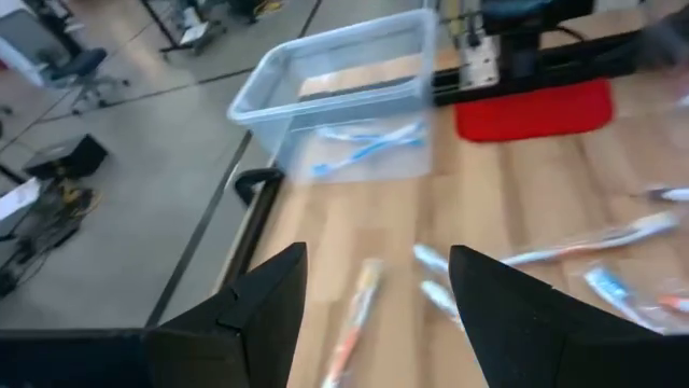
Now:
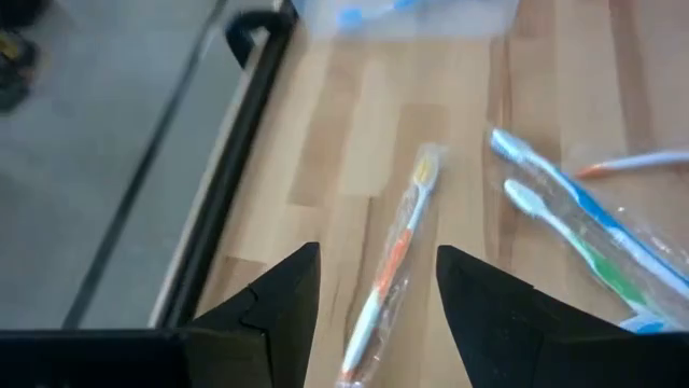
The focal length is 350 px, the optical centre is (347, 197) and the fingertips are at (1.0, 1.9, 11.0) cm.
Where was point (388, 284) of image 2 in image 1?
[342, 364]
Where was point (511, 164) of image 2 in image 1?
[429, 270]
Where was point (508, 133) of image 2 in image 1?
[428, 246]
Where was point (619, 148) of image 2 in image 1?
[504, 252]
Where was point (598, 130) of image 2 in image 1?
[490, 240]
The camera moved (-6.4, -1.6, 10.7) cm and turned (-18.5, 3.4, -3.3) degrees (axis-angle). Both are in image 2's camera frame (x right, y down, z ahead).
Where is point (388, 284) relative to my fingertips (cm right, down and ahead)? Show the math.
Same point in image 1: (342, 364)
Lens distortion: small
With the camera's turn undone = (342, 364) rotated by (18.5, -3.4, 3.3) degrees = (317, 239)
Shift in x = 317 - 388 = -71 px
Pixels from centre = 317 - 347 = -30 px
Depth = (focal length * move right - pixels from centre * move ahead) / shift = (350 * (-6.4) - (-30) * 10.7) / (-71) = (-2240 - (-321)) / (-71) = -1919 / (-71) = 27.0 cm
Right of the camera = (x - centre x) * depth / focal length = (388 - 347) * 27.0 / 350 = 3.2 cm
Down from the camera = (y - centre y) * depth / focal length = (284 - 197) * 27.0 / 350 = 6.7 cm
From the fingertips = (right, down, depth) - fingertips = (3.2, 6.7, 27.0) - (1.0, 1.9, 11.0) = (2.2, 4.8, 16.0) cm
Between the fingers? no
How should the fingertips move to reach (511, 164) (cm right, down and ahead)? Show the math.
Same point in image 1: (429, 270)
Lens distortion: small
With the camera's turn undone = (429, 270) rotated by (18.5, -3.4, 3.3) degrees = (405, 160)
Shift in x = 405 - 511 = -106 px
Pixels from centre = 405 - 347 = 58 px
Depth = (focal length * move right - pixels from centre * move ahead) / shift = (350 * (-6.4) - 58 * 10.7) / (-106) = (-2240 - 620.6) / (-106) = -2860.6 / (-106) = 27.0 cm
Right of the camera ~ 12.8 cm
Down from the camera ~ -2.6 cm
From the fingertips = (right, down, depth) - fingertips = (12.8, -2.6, 27.0) - (1.0, 1.9, 11.0) = (11.8, -4.5, 16.0) cm
Between the fingers? no
